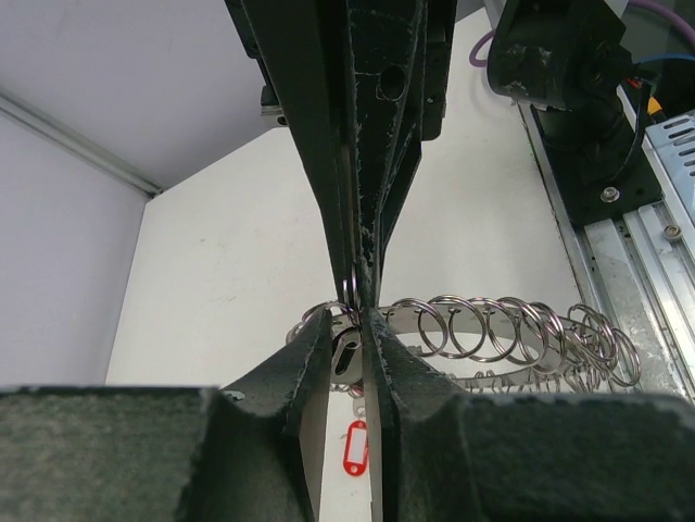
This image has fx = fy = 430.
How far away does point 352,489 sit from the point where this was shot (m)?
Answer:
0.384 metres
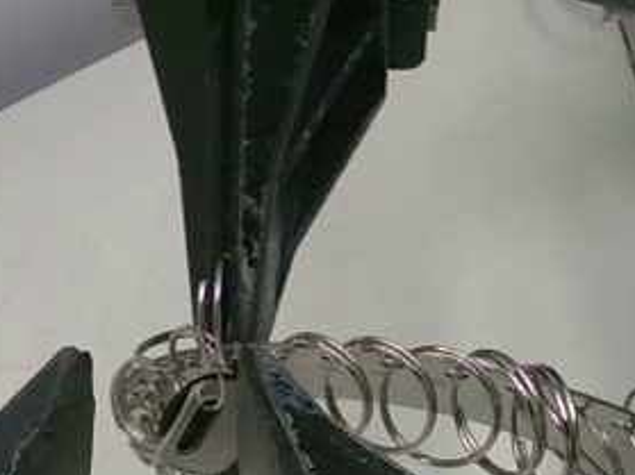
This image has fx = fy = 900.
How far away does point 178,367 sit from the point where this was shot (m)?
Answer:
0.190 metres
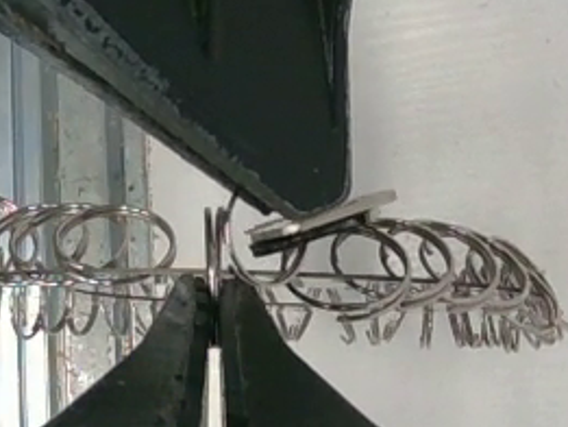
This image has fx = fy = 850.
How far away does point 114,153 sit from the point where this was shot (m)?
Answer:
0.364 metres
